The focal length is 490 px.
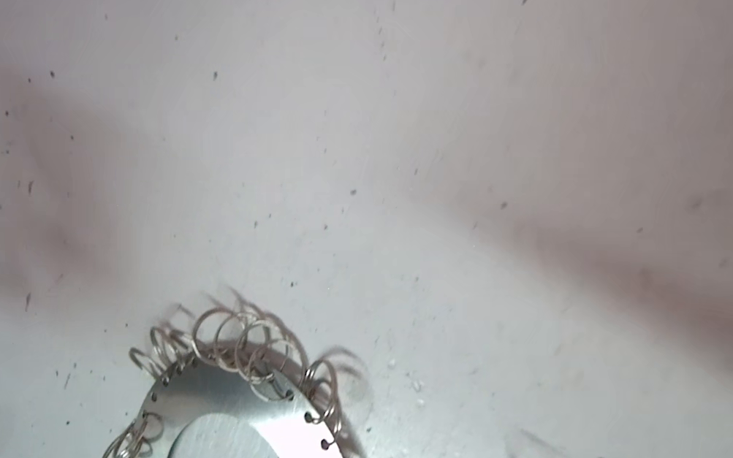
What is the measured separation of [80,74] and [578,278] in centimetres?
27.4

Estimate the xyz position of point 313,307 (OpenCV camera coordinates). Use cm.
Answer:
(-2.2, 3.0, 19.9)

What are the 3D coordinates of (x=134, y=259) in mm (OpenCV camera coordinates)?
(-118, 15, 250)

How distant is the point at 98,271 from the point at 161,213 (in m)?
0.06

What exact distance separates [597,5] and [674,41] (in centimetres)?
2.5

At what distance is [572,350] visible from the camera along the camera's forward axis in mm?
152

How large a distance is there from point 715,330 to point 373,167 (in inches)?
4.68

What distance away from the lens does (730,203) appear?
0.14 metres

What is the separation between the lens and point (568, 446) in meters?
0.15

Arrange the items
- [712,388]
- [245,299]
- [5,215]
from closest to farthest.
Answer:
1. [712,388]
2. [245,299]
3. [5,215]

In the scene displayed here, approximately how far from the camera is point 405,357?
0.18 meters

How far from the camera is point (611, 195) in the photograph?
0.489 ft

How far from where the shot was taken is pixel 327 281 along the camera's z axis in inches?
7.71

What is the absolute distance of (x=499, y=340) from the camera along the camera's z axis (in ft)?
0.54

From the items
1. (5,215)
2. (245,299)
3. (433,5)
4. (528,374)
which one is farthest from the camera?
(5,215)

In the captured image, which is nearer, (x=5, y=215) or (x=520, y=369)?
(x=520, y=369)

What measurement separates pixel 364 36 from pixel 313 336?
0.11 m

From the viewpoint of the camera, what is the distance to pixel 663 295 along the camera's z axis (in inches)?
5.56

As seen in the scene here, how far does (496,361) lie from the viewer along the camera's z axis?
16.3cm

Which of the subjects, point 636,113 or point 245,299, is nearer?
point 636,113

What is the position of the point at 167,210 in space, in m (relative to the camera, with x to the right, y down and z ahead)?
(-0.097, -0.008, 0.240)

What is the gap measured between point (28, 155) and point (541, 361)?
30.7 cm

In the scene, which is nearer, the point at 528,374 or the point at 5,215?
the point at 528,374
